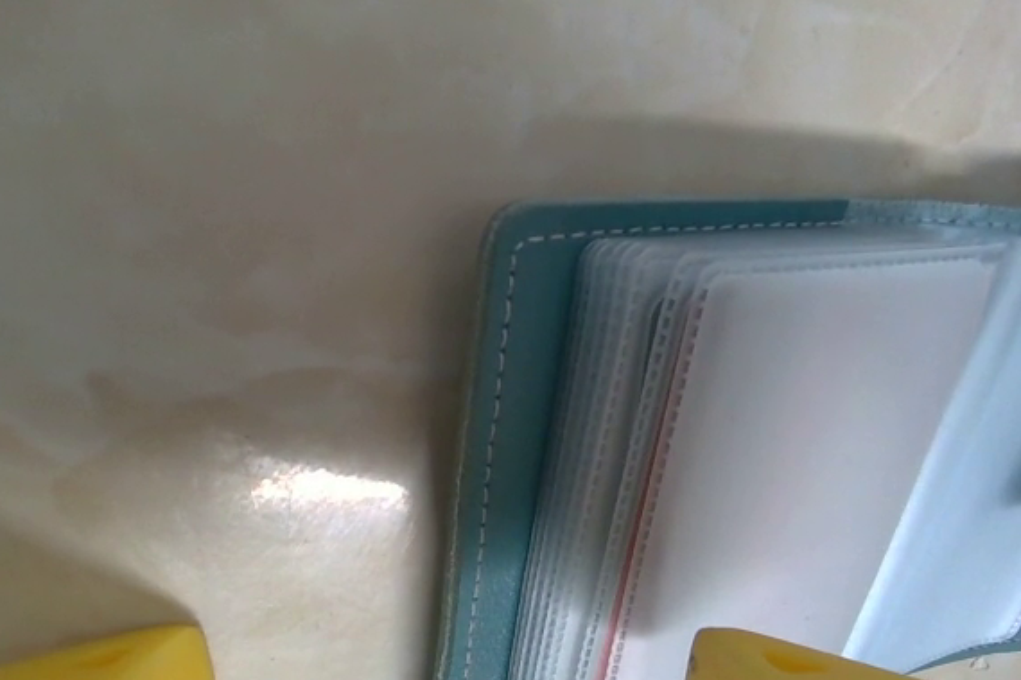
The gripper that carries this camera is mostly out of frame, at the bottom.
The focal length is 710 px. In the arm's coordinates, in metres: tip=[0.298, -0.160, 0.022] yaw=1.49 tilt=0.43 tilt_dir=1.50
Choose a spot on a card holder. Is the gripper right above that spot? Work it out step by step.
Card holder: pixel (496, 503)
Spot straight below the gripper: (432, 638)
Gap right in the picture ~ 0.008 m
Gap up in the picture ~ 0.021 m
Picture right, in the arm's axes = (cos(yaw), sin(yaw)) = (cos(1.49), sin(1.49)) = (0.081, 0.997)
Picture up, in the arm's axes = (-sin(yaw), cos(yaw)) = (-0.997, 0.081)
Move = gap right * picture right + gap up * picture up = 0.008 * (0.081, 0.997) + 0.021 * (-0.997, 0.081) = (-0.020, 0.010) m
New position = tip + move = (0.298, -0.160) + (-0.020, 0.010) = (0.278, -0.150) m
Distance to move = sqrt((-0.020)**2 + 0.010**2) = 0.022 m
Lined up (within 0.02 m)? 0.022 >= 0.02, so no
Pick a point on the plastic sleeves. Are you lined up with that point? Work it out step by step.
Plastic sleeves: pixel (810, 431)
Spot straight below the gripper: (432, 638)
Gap right in the picture ~ 0.047 m
Gap up in the picture ~ 0.029 m
Picture right, in the arm's axes = (cos(yaw), sin(yaw)) = (cos(1.49), sin(1.49)) = (0.081, 0.997)
Picture up, in the arm's axes = (-sin(yaw), cos(yaw)) = (-0.997, 0.081)
Move = gap right * picture right + gap up * picture up = 0.047 * (0.081, 0.997) + 0.029 * (-0.997, 0.081) = (-0.025, 0.049) m
New position = tip + move = (0.298, -0.160) + (-0.025, 0.049) = (0.273, -0.111) m
Distance to move = sqrt((-0.025)**2 + 0.049**2) = 0.055 m
Lined up (within 0.02 m)? 0.055 >= 0.02, so no
